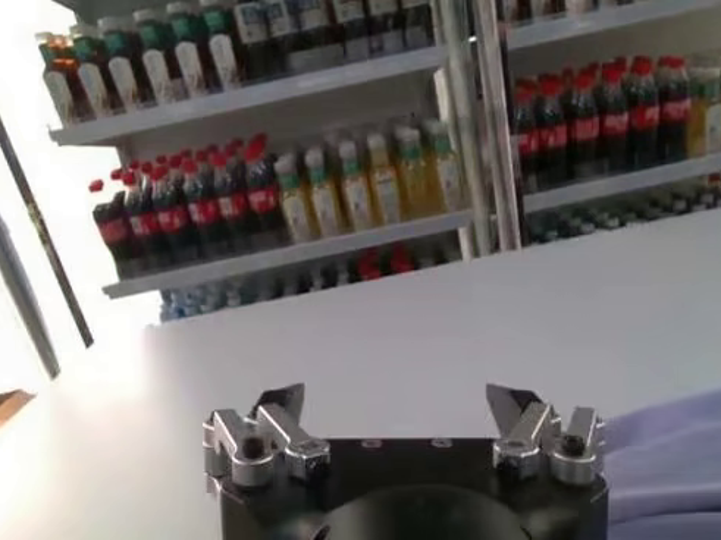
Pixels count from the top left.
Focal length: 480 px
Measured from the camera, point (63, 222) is 68.6 in away.
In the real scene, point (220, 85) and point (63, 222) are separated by 40.6 in, point to point.
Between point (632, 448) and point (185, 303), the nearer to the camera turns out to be point (632, 448).
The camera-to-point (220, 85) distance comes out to 42.4 in.
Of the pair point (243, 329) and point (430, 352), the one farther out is point (243, 329).
